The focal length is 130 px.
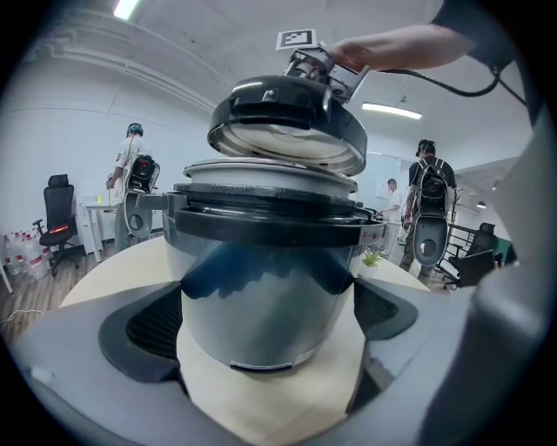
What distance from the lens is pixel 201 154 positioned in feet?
9.526

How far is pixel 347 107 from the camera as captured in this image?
2858 mm

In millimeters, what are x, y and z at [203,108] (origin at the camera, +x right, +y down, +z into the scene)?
(-1683, -2602, 2228)

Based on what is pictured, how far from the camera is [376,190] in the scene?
3.055 metres

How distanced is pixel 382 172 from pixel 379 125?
1.430 metres

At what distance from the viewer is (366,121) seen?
109.77 inches

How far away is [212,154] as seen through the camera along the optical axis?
10.558ft

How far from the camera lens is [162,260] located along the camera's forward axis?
12.52 inches

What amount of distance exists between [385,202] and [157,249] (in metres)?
4.355

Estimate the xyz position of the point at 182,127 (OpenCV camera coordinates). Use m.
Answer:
(-2.133, -2.127, 2.217)

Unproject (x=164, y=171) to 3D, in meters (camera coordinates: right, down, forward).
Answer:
(-2.344, -1.053, 2.172)

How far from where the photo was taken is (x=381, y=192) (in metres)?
2.999

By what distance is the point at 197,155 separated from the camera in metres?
2.794

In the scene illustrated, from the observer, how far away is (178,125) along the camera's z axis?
6.991 feet

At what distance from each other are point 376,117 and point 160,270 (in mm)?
5072
